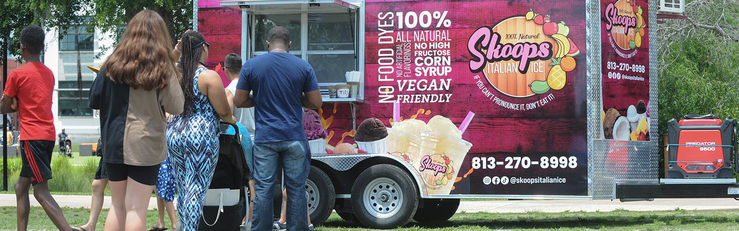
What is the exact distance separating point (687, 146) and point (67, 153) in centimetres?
3548

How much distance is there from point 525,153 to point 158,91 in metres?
4.44

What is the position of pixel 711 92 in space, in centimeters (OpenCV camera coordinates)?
(636, -43, 1417)

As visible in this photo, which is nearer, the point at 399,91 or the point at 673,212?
the point at 399,91

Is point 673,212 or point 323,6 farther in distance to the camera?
point 673,212

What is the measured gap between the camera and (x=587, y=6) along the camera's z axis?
784 cm

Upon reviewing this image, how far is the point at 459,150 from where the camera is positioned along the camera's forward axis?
8.10 meters

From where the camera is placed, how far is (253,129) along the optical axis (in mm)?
7504

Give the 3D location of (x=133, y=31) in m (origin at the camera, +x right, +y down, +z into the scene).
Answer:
(-1.44, -0.51, 4.65)

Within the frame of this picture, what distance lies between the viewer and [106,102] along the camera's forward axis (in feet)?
15.0

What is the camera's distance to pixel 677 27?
1506 centimetres

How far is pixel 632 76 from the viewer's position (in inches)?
331

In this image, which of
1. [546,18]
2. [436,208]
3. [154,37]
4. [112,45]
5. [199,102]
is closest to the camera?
[154,37]

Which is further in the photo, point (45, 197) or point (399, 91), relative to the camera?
point (399, 91)

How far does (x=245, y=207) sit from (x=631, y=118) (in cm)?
451

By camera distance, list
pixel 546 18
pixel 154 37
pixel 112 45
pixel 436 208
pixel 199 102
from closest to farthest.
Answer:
pixel 154 37
pixel 199 102
pixel 546 18
pixel 436 208
pixel 112 45

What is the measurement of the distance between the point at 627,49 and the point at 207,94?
4.94 metres

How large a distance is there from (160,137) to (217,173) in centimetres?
128

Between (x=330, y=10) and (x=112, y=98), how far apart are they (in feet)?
13.9

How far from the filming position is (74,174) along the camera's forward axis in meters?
16.7

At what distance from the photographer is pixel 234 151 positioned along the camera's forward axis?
18.8 ft

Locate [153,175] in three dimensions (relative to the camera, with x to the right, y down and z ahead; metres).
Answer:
(-1.32, 0.37, 4.66)

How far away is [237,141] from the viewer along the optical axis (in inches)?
226
